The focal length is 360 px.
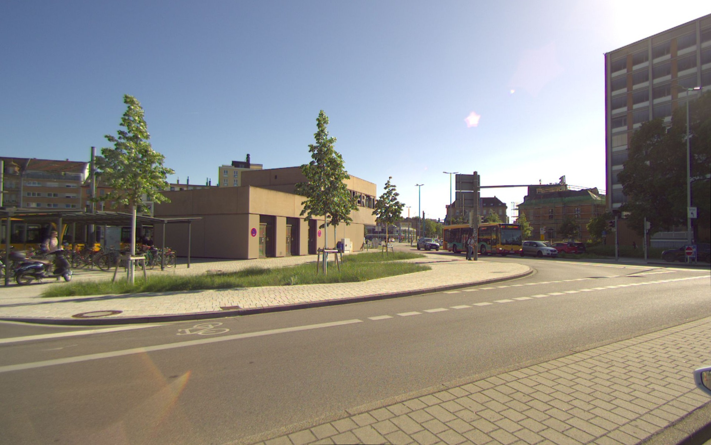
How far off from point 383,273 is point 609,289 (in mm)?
7172

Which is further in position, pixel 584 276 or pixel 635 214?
pixel 635 214

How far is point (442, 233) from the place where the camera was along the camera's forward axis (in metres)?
44.9

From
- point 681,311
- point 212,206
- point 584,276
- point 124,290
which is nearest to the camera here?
point 681,311

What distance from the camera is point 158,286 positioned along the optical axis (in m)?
10.7

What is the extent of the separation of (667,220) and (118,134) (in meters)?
56.7

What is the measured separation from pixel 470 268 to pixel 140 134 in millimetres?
13716

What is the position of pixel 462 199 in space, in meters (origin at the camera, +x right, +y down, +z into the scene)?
(7.64, -1.83, 26.77)

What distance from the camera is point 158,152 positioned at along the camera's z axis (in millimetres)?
11922

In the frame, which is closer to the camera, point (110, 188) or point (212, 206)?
point (110, 188)

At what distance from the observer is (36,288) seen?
11.1 meters

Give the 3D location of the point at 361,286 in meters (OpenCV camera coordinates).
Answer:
(0.11, 1.65, 10.21)

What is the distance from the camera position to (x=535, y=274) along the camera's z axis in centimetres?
1399

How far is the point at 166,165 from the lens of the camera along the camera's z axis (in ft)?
38.6

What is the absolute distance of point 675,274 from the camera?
14083 mm

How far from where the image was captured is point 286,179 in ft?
109

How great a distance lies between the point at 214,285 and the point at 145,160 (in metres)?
4.46

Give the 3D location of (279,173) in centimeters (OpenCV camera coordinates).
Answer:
(-729, -457, 3353)

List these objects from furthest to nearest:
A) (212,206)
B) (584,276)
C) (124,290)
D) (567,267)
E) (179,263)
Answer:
(212,206)
(179,263)
(567,267)
(584,276)
(124,290)

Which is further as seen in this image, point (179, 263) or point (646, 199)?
point (646, 199)

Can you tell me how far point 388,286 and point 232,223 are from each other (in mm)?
16172

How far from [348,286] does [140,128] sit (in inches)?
326

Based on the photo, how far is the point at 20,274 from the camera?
1209cm
